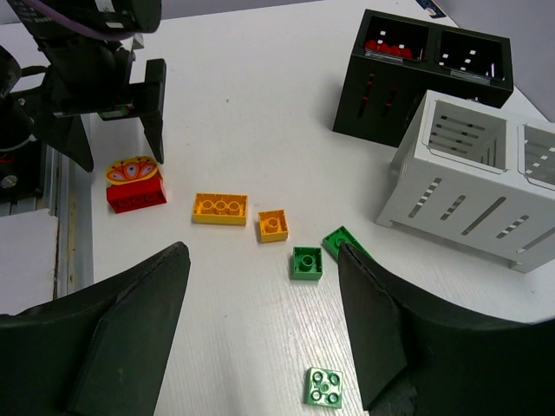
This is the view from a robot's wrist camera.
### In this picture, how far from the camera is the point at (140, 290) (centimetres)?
9.8 centimetres

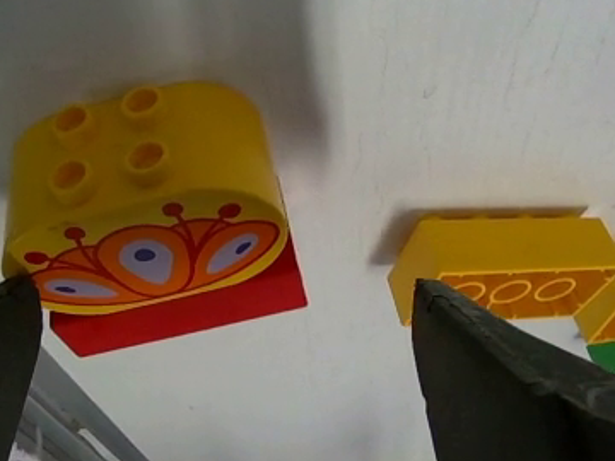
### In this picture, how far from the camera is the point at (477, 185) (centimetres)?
20.3 centimetres

